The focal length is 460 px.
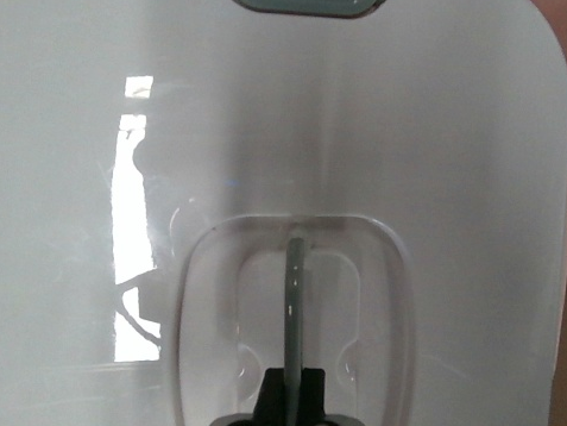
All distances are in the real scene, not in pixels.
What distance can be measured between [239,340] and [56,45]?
0.125 metres

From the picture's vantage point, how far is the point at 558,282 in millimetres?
188

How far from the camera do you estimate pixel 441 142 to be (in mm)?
182

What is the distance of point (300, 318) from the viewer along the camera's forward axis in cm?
16.2

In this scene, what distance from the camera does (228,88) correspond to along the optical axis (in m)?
0.175

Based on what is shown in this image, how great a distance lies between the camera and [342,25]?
0.171m

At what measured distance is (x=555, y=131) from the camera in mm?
179

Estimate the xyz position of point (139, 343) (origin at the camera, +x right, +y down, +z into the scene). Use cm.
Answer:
(-5.6, 5.1, 18.5)

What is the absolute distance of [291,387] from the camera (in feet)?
0.482

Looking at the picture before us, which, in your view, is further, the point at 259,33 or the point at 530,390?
the point at 530,390

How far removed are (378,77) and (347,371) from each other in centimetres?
11.9

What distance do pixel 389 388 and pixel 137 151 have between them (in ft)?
0.455

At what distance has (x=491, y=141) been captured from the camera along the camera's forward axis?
18.1cm

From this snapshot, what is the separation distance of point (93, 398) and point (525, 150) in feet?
0.649

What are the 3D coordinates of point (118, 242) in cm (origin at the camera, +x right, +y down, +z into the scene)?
(-6.3, 1.1, 18.1)

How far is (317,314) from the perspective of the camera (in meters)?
0.184

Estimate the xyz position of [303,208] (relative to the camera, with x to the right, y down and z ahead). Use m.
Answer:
(0.008, -0.002, 0.183)

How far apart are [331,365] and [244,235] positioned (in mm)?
65

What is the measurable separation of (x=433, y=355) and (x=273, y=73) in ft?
0.433
